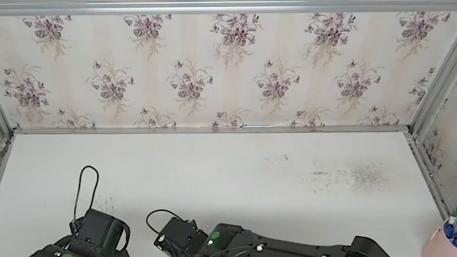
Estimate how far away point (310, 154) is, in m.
1.177
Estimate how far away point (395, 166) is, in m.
1.157
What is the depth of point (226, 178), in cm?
112.6
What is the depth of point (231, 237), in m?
0.658
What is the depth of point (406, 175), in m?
1.140
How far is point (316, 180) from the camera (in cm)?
112.4
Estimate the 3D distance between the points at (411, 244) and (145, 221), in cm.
61.4
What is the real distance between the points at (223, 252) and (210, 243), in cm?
3.5
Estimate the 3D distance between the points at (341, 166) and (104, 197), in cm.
62.5
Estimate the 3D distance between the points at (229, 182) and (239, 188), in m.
0.036
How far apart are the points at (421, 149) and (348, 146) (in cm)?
22.7
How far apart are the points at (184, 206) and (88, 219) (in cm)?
46.1
